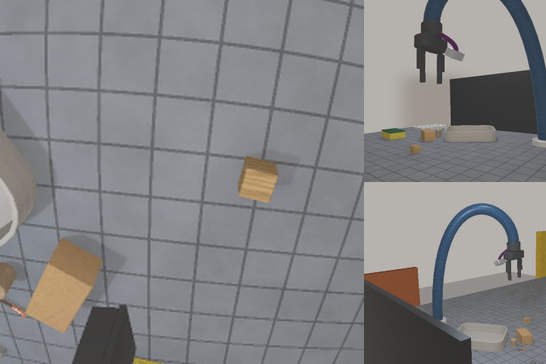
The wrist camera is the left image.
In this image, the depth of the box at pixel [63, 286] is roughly 33.8 centimetres.
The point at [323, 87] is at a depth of 27.7 centimetres.
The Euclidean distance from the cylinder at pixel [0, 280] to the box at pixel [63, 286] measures 8.0 centimetres.
